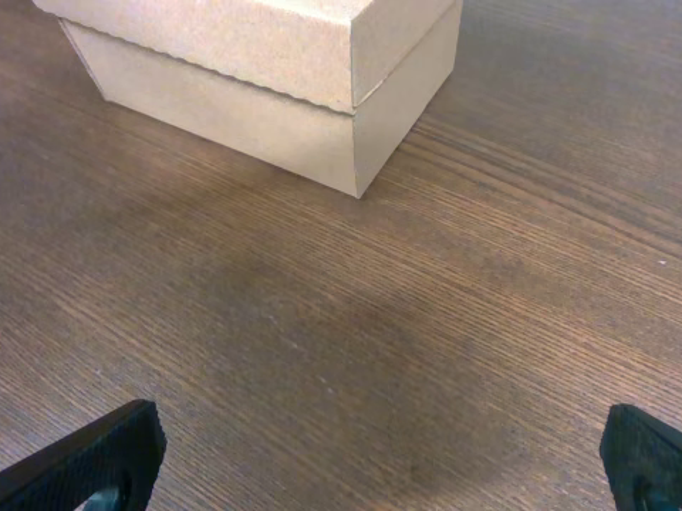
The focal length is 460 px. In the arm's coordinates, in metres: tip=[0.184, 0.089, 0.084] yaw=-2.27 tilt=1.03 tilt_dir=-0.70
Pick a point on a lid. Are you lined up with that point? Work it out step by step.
Lid: pixel (313, 48)
Spot straight below the gripper: (383, 488)
Gap right in the image ≈ -0.029 m
Gap up in the image ≈ 0.145 m
Image right, in the arm's axes = (cos(yaw), sin(yaw)) = (cos(-2.27), sin(-2.27)) = (-0.644, -0.765)
Image up, in the arm's axes = (-sin(yaw), cos(yaw)) = (0.765, -0.644)
Move = gap right · image right + gap up · image up = -0.029 · (-0.644, -0.765) + 0.145 · (0.765, -0.644) = (0.130, -0.071) m
Goal = tip + move = (0.184, 0.089) + (0.130, -0.071) = (0.314, 0.018) m
Length of the move = √(0.130² + (-0.071)²) = 0.148 m
Lined up (within 0.02 m)? 0.148 ≥ 0.02, so no
